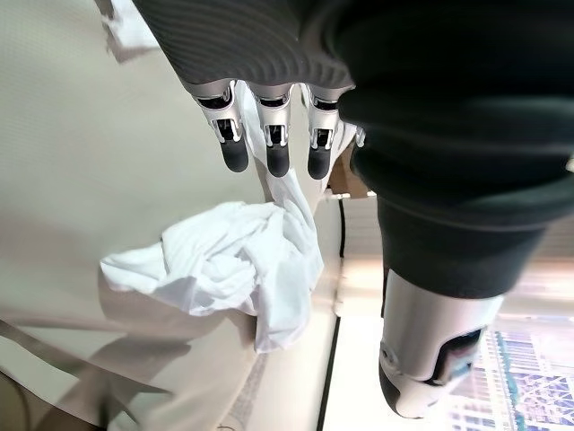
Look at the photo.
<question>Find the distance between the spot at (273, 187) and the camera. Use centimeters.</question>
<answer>42.6 centimeters</answer>
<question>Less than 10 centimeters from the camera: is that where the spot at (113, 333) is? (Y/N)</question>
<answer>N</answer>
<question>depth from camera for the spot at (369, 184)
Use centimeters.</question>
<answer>6.2 centimeters</answer>
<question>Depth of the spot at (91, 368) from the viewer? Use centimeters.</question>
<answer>33.2 centimeters</answer>
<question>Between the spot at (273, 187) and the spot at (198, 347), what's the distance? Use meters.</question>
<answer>0.243 meters</answer>
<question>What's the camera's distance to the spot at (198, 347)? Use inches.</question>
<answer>14.1 inches</answer>
